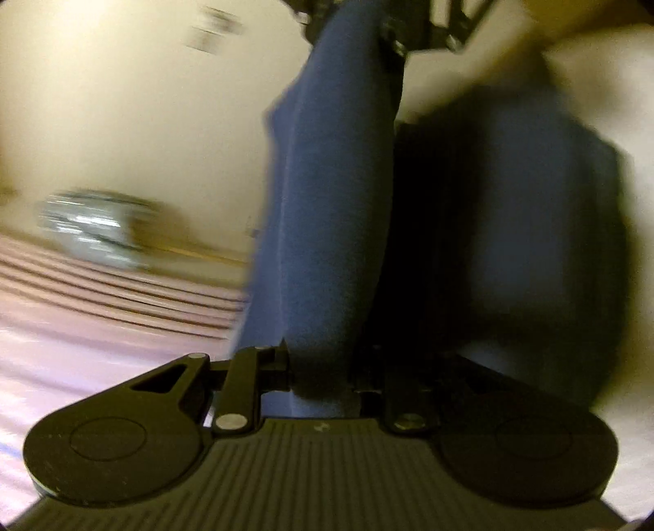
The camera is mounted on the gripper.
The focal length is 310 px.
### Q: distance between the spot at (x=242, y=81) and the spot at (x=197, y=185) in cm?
53cm

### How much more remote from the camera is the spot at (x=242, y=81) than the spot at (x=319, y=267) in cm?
82cm

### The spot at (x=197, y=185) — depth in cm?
126cm

